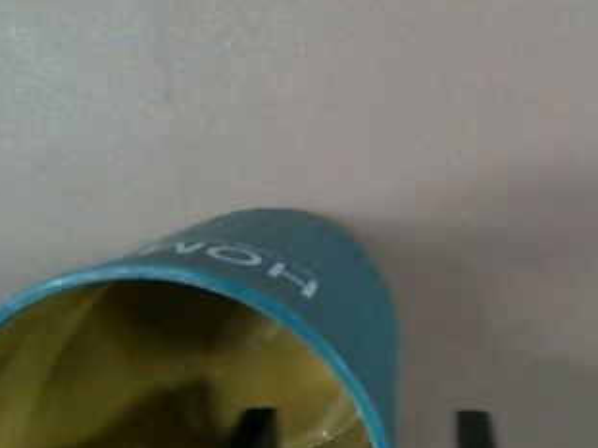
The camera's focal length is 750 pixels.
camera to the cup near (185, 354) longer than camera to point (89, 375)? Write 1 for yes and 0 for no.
1
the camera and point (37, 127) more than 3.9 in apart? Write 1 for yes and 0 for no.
1
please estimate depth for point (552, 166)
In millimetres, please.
roughly 202 mm
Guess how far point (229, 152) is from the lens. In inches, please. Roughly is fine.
roughly 9 in
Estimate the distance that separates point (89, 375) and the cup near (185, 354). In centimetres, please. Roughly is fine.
roughly 4 cm
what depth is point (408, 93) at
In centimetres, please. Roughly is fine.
roughly 21 cm
